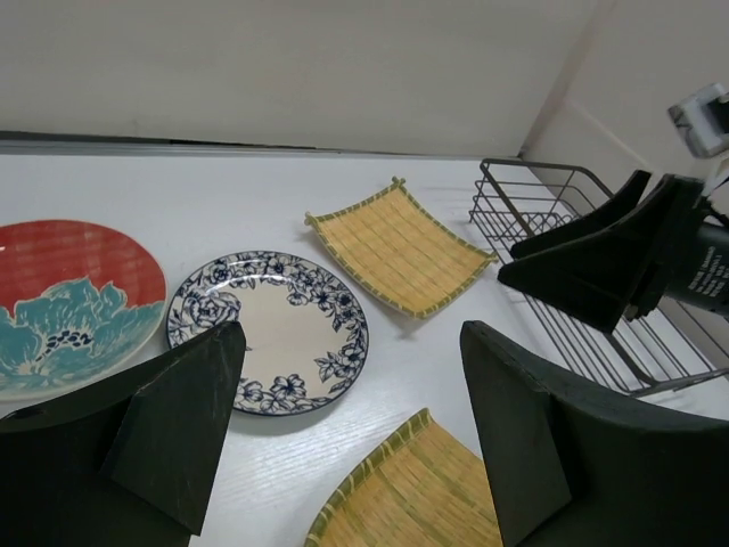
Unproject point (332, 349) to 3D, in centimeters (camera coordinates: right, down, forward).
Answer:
(-4.0, 7.8, 50.5)

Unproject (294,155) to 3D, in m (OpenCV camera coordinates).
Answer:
(-0.123, -0.209, 0.747)

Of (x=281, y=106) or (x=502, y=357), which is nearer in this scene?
(x=502, y=357)

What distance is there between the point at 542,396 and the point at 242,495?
371 mm

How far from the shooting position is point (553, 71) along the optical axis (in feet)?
2.956

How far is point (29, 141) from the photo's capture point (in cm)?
58.8

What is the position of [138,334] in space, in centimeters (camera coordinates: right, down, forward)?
(-22.3, 5.3, 43.0)

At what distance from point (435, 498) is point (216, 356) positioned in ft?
1.186

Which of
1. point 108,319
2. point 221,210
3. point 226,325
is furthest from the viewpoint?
point 221,210

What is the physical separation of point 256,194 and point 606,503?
0.640 meters

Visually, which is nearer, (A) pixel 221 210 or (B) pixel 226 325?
(B) pixel 226 325

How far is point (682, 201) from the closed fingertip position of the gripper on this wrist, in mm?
208

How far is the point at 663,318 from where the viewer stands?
76.3 centimetres

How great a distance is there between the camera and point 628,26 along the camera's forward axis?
804 millimetres

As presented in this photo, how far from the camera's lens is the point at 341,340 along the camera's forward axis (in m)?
0.515

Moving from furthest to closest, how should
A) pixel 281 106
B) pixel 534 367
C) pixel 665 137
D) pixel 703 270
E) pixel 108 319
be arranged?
pixel 665 137
pixel 281 106
pixel 108 319
pixel 703 270
pixel 534 367

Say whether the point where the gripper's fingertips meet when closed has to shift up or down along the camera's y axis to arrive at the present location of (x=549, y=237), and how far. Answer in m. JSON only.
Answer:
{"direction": "up", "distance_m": 0.052}

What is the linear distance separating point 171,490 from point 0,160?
647 millimetres

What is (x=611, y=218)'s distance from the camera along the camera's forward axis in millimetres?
344

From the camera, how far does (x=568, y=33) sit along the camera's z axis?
0.846 metres

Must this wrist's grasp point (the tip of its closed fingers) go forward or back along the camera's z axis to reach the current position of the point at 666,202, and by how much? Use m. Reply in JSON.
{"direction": "forward", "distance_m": 0.096}

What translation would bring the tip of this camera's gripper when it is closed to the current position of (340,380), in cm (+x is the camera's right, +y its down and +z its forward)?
(-2.4, 9.0, 32.4)

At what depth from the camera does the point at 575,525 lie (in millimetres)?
73

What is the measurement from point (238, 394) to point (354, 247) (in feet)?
0.898

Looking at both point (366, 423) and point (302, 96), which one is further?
point (302, 96)

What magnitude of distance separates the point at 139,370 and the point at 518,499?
0.290 ft

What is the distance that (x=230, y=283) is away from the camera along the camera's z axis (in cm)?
52.3
